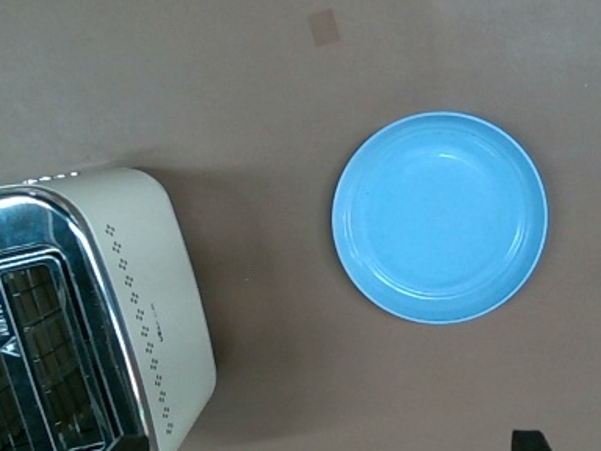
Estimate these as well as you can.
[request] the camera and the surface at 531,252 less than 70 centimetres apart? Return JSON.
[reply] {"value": true}
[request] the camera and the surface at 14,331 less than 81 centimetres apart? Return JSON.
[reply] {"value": true}
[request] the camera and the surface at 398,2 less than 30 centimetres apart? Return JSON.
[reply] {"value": false}
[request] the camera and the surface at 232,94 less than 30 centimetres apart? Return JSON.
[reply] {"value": false}
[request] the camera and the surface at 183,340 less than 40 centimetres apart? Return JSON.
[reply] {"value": false}
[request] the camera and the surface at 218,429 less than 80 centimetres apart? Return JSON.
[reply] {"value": true}
